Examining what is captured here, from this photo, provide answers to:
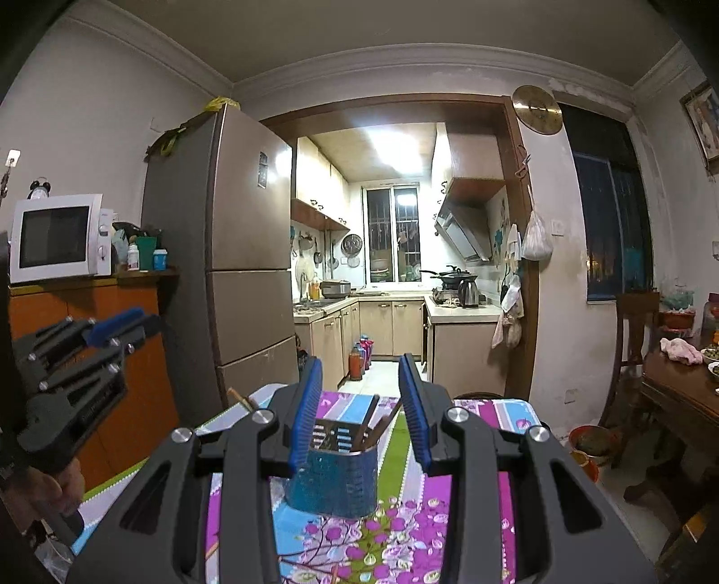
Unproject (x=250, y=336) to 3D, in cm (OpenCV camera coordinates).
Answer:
(-46.3, 16.2, 107.4)

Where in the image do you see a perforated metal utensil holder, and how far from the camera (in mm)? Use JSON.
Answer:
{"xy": [332, 475], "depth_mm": 300}

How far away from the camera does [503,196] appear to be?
1637mm

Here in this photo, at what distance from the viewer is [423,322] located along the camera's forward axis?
300.3 cm

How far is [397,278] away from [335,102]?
8.411 ft

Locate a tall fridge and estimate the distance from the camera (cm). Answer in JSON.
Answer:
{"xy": [242, 242], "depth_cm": 103.2}

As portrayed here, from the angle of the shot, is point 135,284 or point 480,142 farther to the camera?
point 480,142

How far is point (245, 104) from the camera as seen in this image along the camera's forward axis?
152.7cm

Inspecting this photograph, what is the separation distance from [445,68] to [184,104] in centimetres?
165.7

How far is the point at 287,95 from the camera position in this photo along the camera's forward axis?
145.5 cm

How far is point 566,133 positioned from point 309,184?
6.869 feet

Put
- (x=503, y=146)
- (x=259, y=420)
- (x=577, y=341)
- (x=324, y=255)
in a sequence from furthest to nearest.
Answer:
1. (x=324, y=255)
2. (x=503, y=146)
3. (x=577, y=341)
4. (x=259, y=420)

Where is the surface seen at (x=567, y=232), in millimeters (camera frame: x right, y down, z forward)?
(1155, -366, 1194)

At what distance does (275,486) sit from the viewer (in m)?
0.374

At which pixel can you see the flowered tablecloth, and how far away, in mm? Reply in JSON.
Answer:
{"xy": [404, 530], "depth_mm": 279}

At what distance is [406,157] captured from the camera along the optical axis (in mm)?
2745

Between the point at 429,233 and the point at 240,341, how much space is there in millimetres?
3031

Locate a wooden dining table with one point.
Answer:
(673, 395)

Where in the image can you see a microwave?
(58, 238)

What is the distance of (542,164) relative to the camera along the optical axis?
1183 millimetres

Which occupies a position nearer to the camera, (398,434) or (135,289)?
(398,434)

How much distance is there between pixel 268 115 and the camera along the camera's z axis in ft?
4.909
